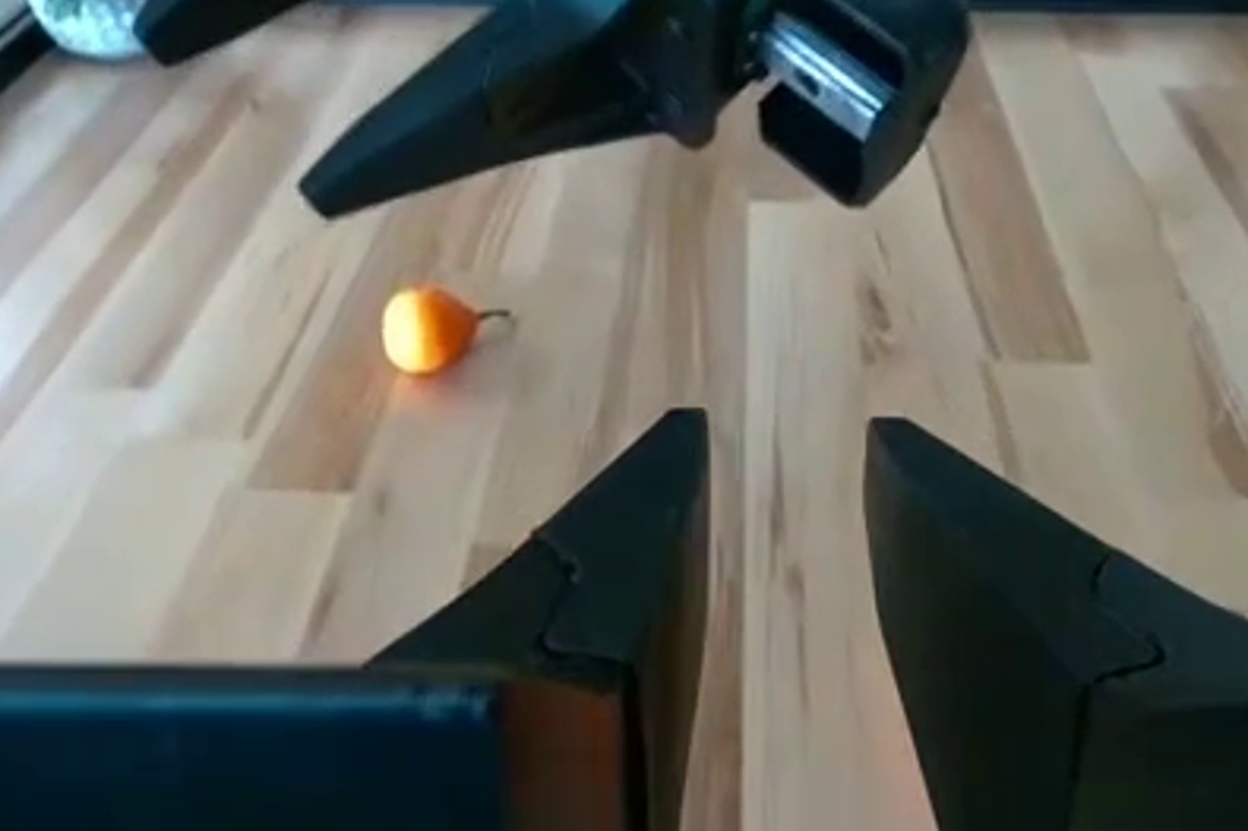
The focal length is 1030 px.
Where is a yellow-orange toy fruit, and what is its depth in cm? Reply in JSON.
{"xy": [431, 320], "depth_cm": 38.0}
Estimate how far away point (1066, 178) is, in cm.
48.6
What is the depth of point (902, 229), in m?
0.456
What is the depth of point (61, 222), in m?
0.466
